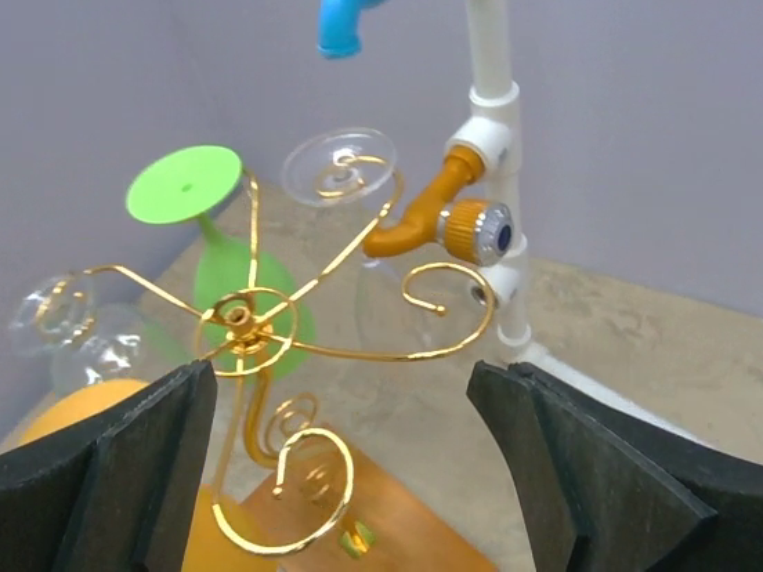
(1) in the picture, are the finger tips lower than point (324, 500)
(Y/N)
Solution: N.
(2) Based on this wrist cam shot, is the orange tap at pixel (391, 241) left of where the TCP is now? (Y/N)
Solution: N.
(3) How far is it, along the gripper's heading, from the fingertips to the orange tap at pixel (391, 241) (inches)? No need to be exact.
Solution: About 8 inches.
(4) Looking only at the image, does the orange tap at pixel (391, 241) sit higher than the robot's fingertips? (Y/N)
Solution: Y.
